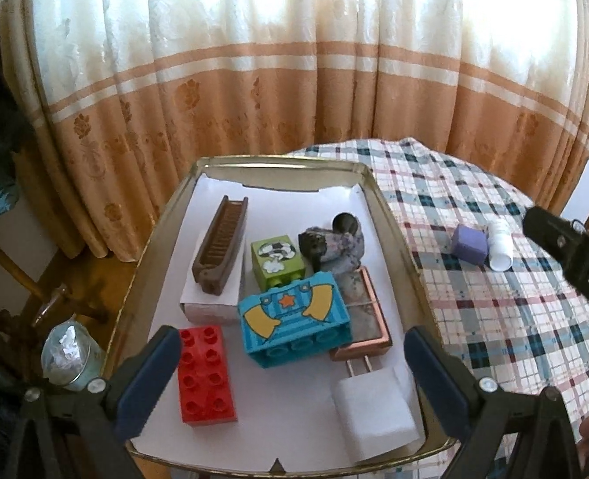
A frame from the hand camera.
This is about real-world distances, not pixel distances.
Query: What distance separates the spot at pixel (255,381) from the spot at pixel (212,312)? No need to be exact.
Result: It comes to 5 centimeters.
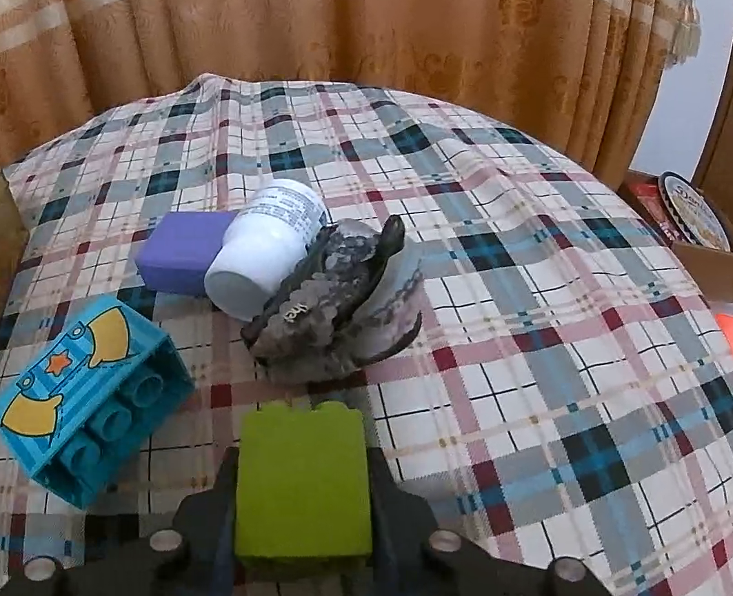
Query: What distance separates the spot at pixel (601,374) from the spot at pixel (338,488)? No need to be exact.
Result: It comes to 11 centimeters.
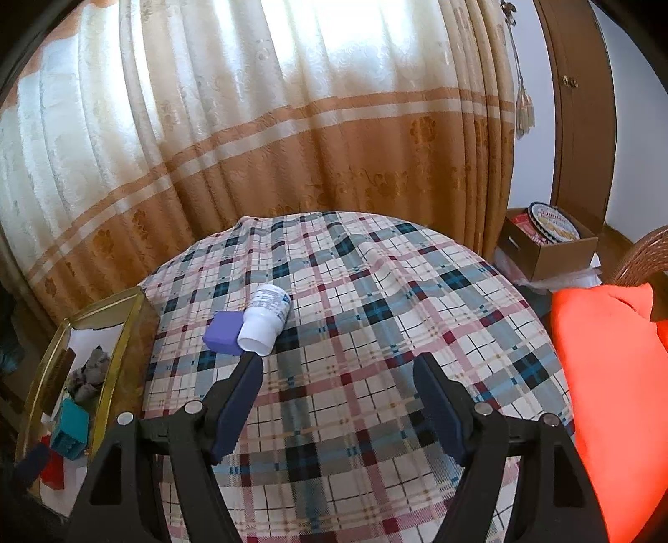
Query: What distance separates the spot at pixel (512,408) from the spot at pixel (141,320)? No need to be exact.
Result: It comes to 35 centimeters.
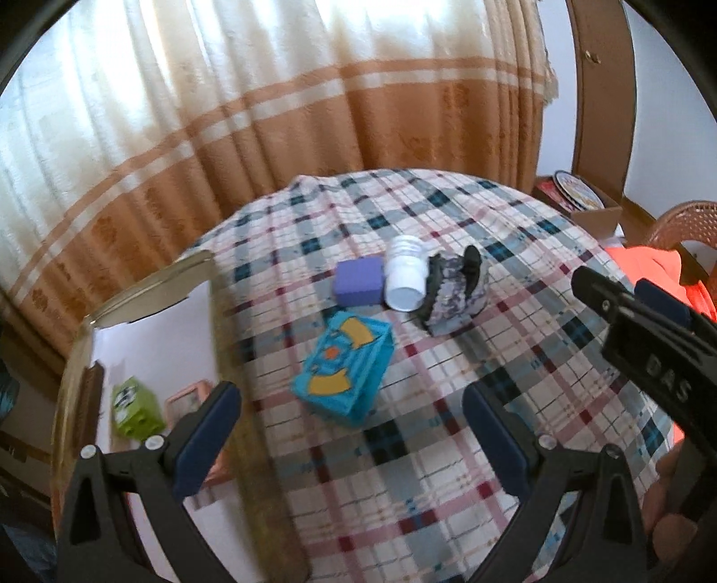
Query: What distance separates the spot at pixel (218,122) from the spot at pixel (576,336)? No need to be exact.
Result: It comes to 62 centimeters.
